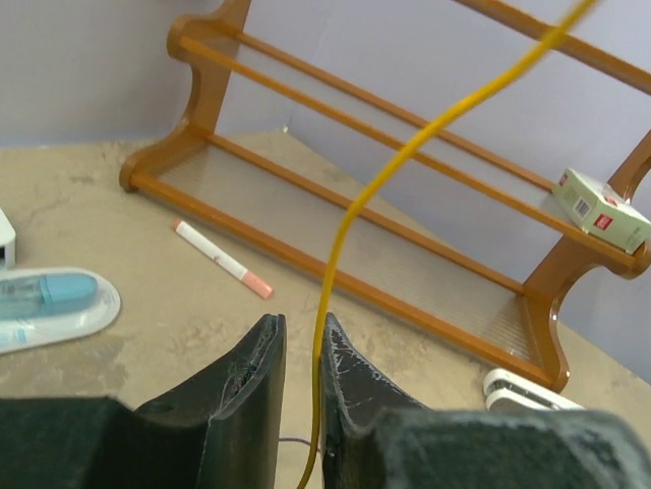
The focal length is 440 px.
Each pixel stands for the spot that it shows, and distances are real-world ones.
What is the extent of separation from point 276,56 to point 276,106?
221 mm

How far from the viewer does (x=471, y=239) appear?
67.3 centimetres

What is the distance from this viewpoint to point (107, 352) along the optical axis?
0.297 m

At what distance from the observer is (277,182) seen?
58.1 cm

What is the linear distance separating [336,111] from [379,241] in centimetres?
20.6

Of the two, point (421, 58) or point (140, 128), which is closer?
point (140, 128)

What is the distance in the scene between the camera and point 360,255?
521mm

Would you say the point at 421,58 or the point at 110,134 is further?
the point at 421,58

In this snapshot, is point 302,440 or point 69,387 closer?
point 69,387

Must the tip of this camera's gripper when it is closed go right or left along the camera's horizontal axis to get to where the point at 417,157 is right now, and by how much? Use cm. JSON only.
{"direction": "right", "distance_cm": 9.4}

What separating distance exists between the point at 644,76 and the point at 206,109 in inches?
17.81

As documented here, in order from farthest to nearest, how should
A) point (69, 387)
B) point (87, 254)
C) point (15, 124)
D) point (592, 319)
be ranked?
point (592, 319)
point (15, 124)
point (87, 254)
point (69, 387)

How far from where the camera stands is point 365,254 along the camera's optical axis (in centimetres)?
52.9

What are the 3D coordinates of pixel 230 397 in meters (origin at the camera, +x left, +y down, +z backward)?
(0.017, 0.027, -0.077)

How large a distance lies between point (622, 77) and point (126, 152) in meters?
0.516

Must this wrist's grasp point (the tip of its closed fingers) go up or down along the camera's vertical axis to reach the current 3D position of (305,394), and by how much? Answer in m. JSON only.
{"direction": "down", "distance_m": 0.089}

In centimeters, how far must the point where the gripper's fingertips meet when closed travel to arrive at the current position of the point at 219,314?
23.6

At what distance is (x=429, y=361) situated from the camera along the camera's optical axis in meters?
0.424

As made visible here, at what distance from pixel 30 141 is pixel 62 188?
0.087m

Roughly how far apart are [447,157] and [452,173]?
0.105 m

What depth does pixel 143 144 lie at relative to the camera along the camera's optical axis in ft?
1.806

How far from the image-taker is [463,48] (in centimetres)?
63.2

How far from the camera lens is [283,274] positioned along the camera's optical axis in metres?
0.443

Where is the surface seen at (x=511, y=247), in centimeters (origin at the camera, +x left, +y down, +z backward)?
(-27.5, 0.4, -64.7)

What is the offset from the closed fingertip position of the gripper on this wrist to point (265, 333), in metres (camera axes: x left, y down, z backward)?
(0.007, -0.002, 0.030)

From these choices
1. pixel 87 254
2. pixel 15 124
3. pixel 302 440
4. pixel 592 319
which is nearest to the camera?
pixel 302 440

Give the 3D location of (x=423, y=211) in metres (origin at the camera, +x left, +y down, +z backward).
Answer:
(-0.157, -0.053, -0.701)
